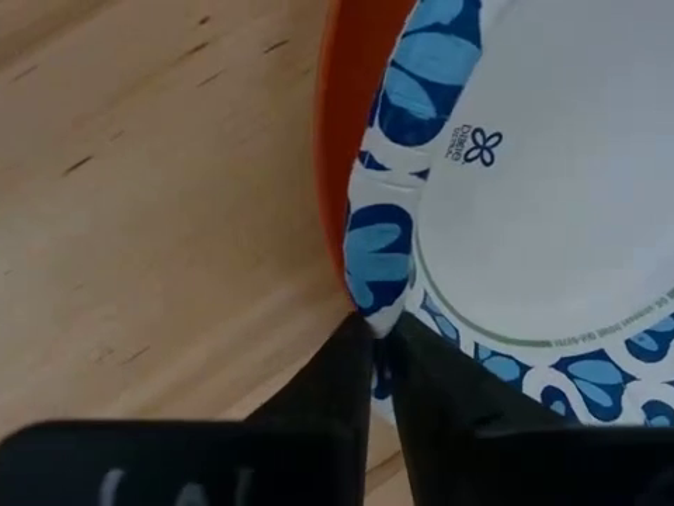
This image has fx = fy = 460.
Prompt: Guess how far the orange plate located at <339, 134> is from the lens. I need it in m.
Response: 0.104 m.

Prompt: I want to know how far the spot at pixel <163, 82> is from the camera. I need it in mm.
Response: 119 mm.

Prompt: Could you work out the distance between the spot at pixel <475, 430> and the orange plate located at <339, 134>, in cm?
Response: 7.0 cm.

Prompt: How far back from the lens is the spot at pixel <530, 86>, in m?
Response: 0.119 m.

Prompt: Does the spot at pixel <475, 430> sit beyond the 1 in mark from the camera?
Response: Yes.

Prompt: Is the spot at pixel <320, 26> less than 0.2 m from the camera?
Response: Yes.

